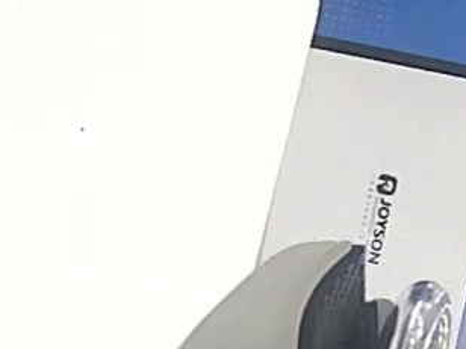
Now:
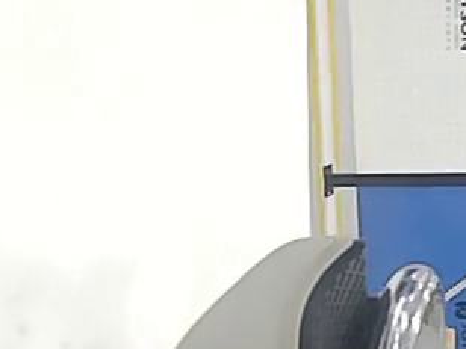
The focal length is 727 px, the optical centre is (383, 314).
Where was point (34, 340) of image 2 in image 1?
out of view
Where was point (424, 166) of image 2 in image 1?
out of view
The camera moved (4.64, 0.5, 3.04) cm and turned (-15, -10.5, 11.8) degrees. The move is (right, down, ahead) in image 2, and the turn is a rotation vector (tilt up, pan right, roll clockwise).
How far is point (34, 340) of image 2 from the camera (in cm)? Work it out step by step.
Same point in image 1: out of view, so can't triangulate
Depth ≈ 28.2 cm
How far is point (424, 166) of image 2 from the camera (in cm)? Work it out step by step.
Same point in image 1: out of view, so can't triangulate
Depth ≈ 288.4 cm
